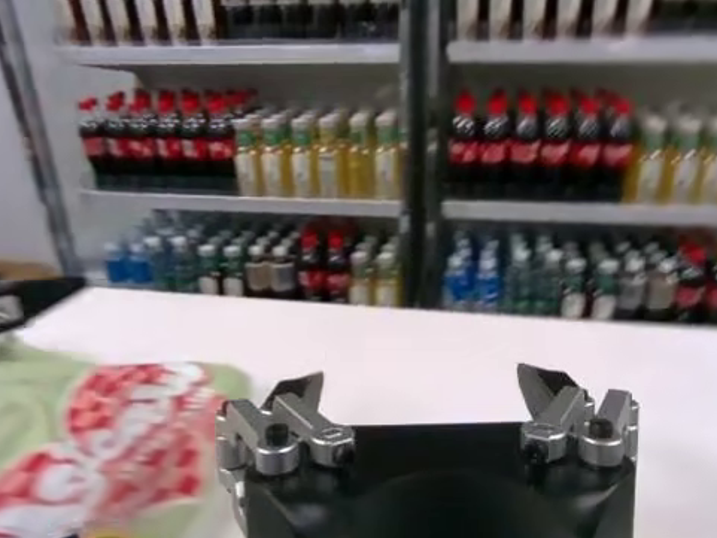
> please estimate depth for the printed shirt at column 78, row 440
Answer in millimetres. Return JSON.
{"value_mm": 362}
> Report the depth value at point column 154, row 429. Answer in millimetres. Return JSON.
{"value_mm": 346}
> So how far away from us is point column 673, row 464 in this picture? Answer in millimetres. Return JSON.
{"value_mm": 309}
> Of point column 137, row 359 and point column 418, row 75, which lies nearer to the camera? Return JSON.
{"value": "point column 137, row 359"}
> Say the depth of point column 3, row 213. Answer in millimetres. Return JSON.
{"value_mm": 2315}
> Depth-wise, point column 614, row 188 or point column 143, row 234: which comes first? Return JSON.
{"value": "point column 614, row 188"}
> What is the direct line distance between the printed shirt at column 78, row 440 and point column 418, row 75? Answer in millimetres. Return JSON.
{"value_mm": 911}
